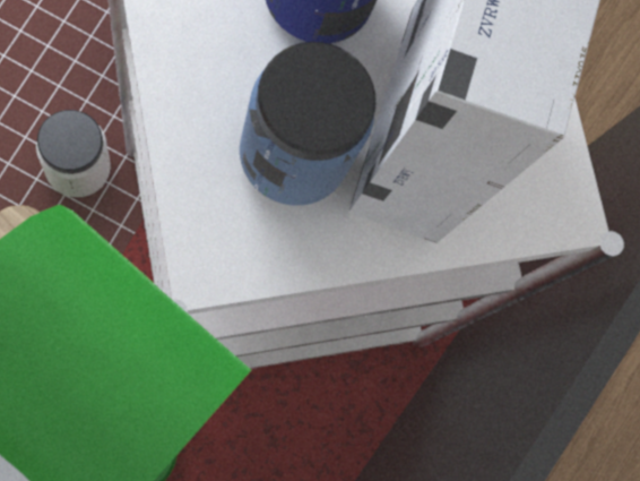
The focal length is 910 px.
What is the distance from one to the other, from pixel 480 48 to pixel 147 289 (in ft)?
0.696

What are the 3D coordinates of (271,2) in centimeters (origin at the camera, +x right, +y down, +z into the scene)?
(-3.3, -16.4, 63.7)

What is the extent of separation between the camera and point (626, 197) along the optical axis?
0.862m

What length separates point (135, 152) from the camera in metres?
1.116

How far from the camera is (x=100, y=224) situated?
110.5cm

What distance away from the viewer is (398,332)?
1116mm

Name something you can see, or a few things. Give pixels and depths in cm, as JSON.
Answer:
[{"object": "box", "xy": [481, 78], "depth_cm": 43.7}, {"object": "jar", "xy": [306, 122], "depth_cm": 53.1}]

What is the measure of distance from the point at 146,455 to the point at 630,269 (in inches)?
20.03

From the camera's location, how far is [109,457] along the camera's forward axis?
286mm

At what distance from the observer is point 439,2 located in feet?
1.740

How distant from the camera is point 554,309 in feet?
2.675

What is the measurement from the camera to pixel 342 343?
110.0 cm

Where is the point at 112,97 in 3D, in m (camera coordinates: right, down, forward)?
(-0.262, -0.180, 1.147)
